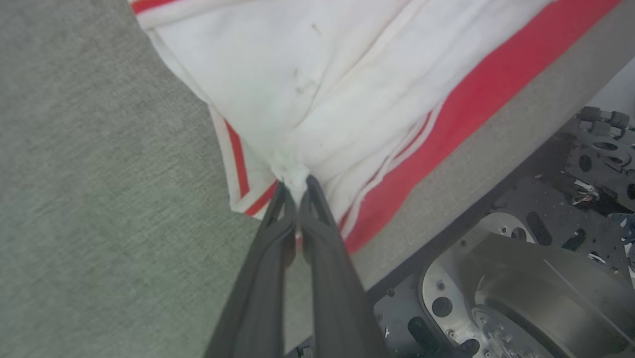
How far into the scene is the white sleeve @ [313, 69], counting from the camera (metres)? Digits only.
0.104
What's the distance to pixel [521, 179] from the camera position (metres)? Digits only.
0.404
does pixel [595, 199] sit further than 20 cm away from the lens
Yes
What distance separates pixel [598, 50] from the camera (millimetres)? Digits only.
151
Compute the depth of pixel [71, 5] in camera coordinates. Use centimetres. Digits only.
8.9
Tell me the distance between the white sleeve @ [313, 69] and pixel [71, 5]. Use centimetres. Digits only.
9.3
